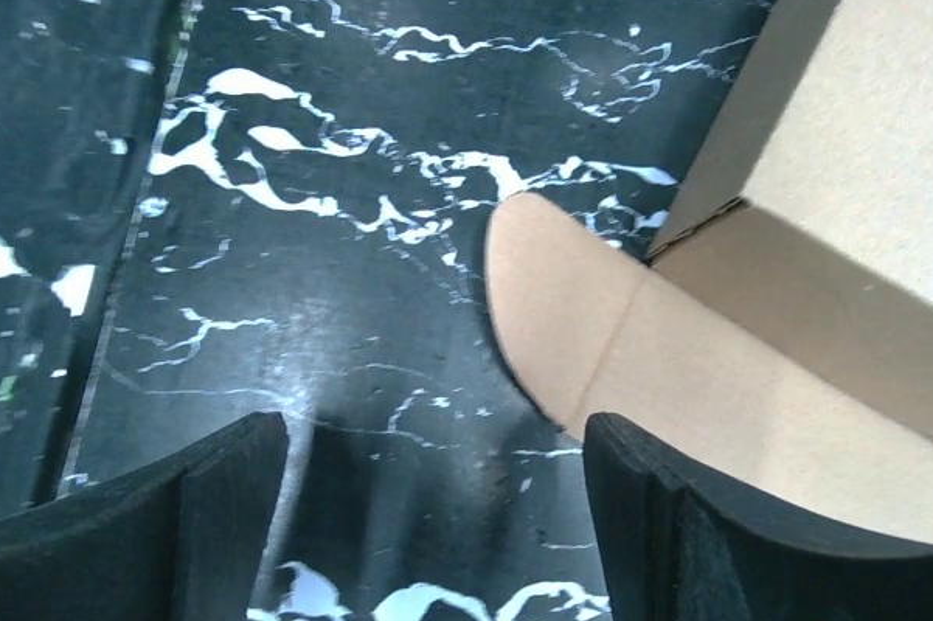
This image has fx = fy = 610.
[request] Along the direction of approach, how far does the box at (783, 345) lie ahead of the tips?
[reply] 0.038 metres
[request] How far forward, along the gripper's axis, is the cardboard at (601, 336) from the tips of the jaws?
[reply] 0.042 metres
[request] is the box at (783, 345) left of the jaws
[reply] No
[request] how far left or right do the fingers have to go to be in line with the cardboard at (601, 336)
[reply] Right by 0.052 metres
